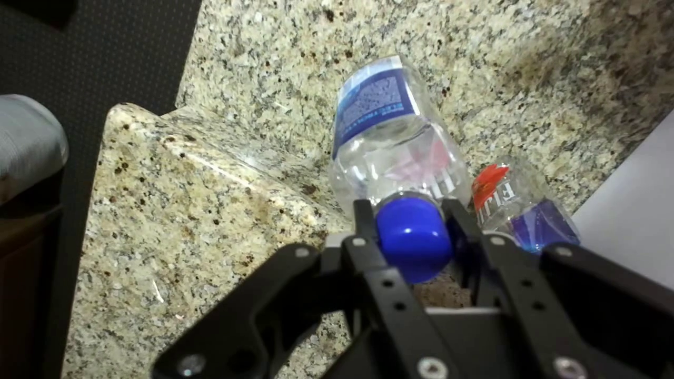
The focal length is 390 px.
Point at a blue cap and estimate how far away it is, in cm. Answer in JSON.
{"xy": [415, 242], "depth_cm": 14.9}
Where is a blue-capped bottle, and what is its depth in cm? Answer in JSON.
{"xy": [396, 154], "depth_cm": 19.1}
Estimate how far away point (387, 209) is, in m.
0.16
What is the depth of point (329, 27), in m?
0.39
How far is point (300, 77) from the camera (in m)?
0.42
